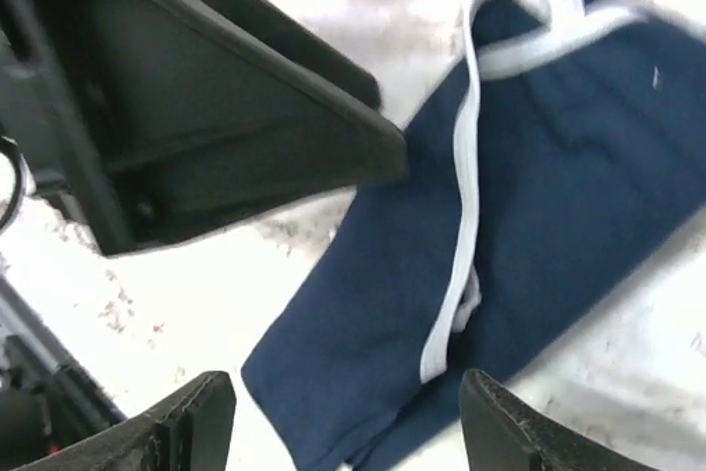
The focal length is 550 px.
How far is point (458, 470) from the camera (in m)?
0.203
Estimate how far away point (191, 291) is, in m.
0.307
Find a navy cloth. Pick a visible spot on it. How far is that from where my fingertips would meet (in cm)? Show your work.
Where the fingertips would meet: at (346, 385), depth ≈ 14.9 cm
Navy cloth: at (612, 141), depth ≈ 15.1 cm
Forward = object depth − fingertip depth = 15.1 − 14.9 = 0.2 cm
Right of the fingertips ≈ 7.4 cm
Down from the fingertips ≈ -6.7 cm
Straight-line distance = √(forward² + right² + down²) = √(0.2² + 7.4² + (-6.7)²) = 10.0 cm
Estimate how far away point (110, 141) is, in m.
0.133
